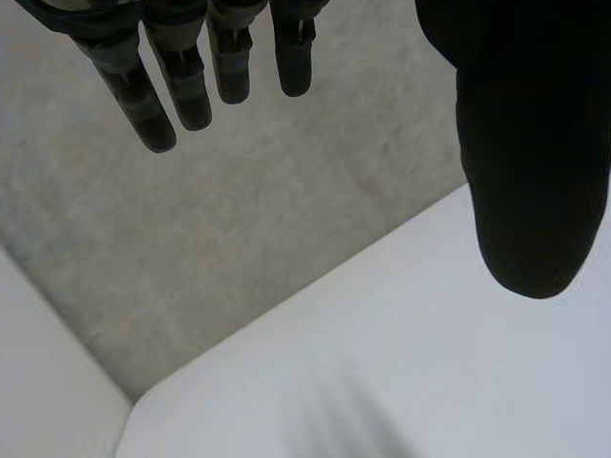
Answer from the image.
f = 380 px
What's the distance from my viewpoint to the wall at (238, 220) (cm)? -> 70 centimeters
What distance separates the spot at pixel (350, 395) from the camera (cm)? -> 40 centimeters
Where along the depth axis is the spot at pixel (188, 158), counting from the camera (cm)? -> 67 centimeters
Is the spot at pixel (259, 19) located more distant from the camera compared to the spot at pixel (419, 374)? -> yep
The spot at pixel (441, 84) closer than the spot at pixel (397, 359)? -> nope
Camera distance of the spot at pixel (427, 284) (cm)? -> 51 centimeters
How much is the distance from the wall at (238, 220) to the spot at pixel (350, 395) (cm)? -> 40 centimeters
